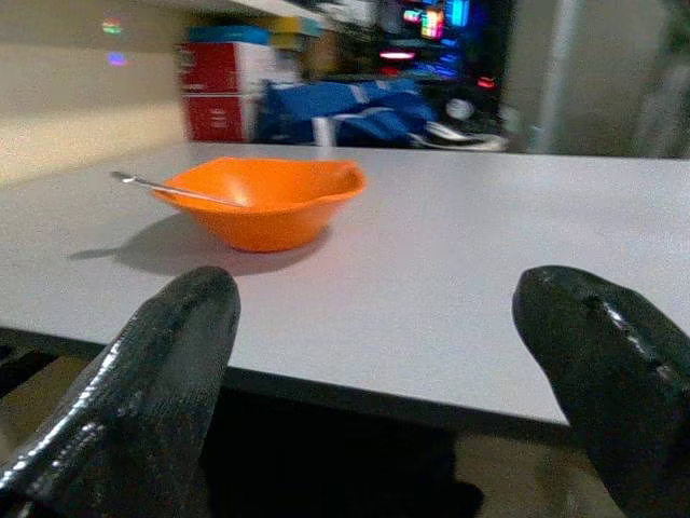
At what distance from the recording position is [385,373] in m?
0.236

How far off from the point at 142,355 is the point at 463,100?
112.9 centimetres

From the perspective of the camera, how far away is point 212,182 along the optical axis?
44.5 cm

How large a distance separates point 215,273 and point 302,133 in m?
0.844

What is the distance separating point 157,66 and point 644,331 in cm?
101.9

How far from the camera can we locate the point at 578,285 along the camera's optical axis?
79 mm

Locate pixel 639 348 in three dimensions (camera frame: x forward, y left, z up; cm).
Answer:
(6.5, -4.4, -1.4)

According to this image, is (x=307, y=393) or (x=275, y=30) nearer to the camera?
(x=307, y=393)

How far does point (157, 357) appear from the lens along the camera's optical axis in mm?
62

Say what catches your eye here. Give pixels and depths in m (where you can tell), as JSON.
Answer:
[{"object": "pale grey table", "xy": [453, 270]}, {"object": "cream wall", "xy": [76, 91]}, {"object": "orange bowl", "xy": [270, 199], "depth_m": 0.458}, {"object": "table stand stacked red boxes", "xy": [223, 101], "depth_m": 0.955}, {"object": "utensil", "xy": [162, 188], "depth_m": 0.370}]

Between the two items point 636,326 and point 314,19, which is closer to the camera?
point 636,326

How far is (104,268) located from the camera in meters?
0.360

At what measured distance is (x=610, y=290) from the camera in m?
0.075

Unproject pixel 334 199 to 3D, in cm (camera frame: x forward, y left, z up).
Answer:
(33.6, 0.8, 4.1)

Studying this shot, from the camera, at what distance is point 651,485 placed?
6.5 centimetres

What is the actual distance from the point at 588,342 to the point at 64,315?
322 millimetres

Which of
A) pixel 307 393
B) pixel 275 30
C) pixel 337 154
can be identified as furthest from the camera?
pixel 275 30

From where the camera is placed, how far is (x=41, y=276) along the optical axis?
1.141 ft
